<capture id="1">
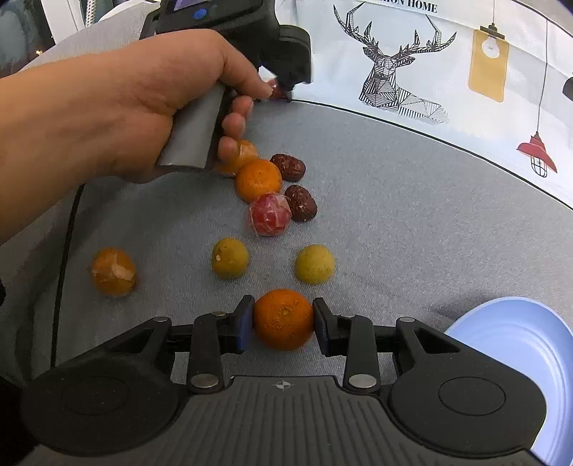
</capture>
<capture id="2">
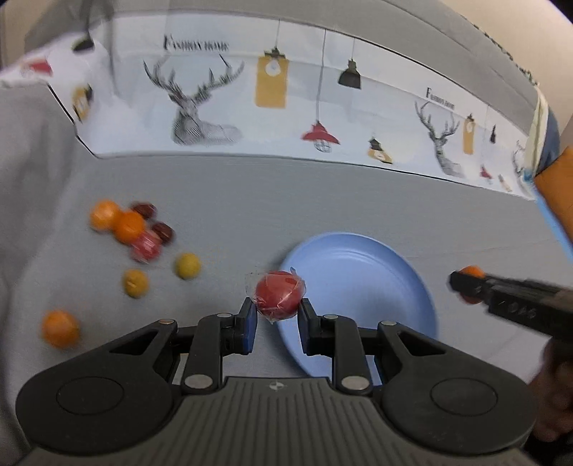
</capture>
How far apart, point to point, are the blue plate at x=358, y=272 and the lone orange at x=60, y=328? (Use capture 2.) Straight line: 0.337 m.
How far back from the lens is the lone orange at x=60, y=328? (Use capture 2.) Maybe 0.171 m.
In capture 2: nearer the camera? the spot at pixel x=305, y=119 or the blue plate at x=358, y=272 Looks like the blue plate at x=358, y=272.
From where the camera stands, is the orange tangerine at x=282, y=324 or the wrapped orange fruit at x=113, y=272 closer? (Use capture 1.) The orange tangerine is closest.
